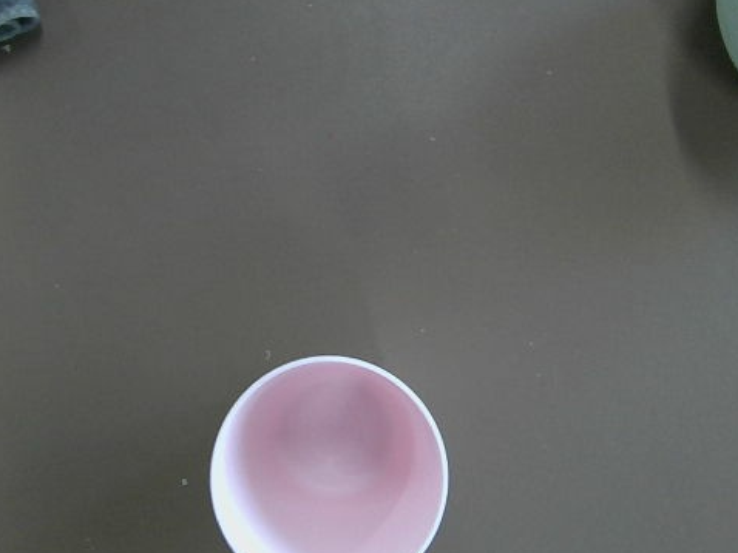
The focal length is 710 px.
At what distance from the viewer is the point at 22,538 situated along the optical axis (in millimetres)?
306

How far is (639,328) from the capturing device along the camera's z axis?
1.036ft

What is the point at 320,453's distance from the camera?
310mm

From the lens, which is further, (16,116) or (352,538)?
(16,116)

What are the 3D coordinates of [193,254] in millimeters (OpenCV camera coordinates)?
(-78, -10, 313)

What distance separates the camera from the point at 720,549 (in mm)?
312

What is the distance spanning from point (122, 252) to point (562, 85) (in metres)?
0.208

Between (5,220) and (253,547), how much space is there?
0.606ft

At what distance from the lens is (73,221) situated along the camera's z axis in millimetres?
312

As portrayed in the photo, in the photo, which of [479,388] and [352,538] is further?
[479,388]

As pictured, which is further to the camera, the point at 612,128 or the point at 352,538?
the point at 612,128

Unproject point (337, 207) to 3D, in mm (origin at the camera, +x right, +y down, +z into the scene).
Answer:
(-14, -30, 315)

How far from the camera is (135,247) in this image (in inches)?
12.29

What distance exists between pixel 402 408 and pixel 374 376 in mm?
36

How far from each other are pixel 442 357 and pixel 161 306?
4.94 inches

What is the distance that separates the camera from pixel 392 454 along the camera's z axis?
0.305 m

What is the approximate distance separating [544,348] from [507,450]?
0.154 ft

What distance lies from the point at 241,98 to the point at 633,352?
0.205 meters

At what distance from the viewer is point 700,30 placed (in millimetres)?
322

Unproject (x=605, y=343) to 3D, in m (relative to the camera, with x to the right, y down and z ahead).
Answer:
(0.103, 0.029, 0.315)

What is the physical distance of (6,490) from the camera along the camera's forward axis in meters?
0.307
